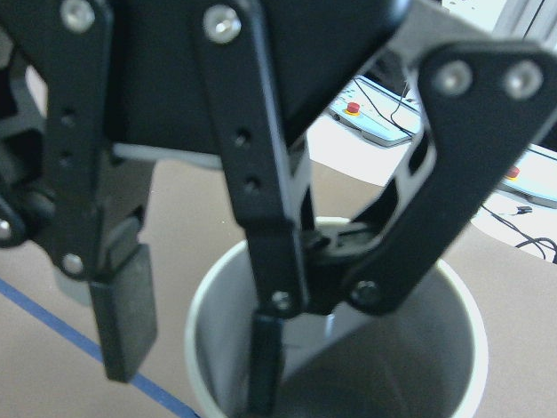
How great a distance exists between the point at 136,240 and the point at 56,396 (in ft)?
0.84

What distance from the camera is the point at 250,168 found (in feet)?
0.26

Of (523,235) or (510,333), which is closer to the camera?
(510,333)

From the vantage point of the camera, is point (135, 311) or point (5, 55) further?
point (135, 311)

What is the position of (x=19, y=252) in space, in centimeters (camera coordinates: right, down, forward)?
(-24.8, 4.1, 39.5)

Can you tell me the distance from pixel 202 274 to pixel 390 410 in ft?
0.89

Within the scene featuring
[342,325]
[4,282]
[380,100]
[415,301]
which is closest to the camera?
[415,301]

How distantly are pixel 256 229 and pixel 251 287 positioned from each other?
0.07m

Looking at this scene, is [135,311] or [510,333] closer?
[135,311]

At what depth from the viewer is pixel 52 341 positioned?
330mm

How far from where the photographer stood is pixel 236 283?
13.8cm

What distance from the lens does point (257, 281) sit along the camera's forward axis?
3.71 inches

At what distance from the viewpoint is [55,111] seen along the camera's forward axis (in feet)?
0.26

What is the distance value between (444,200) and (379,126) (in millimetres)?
897

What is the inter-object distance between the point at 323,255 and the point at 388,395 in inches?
4.14

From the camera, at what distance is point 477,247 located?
526 mm

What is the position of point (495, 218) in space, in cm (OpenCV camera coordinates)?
(40.2, 1.7, 76.0)

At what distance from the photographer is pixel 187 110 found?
0.08 metres

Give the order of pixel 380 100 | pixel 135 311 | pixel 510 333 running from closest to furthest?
1. pixel 135 311
2. pixel 510 333
3. pixel 380 100

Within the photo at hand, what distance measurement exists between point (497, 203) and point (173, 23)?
859mm

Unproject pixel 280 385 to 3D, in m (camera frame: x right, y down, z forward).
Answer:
(0.001, 0.078, 0.182)

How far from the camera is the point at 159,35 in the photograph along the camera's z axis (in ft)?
0.24

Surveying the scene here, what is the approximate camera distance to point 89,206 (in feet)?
0.29
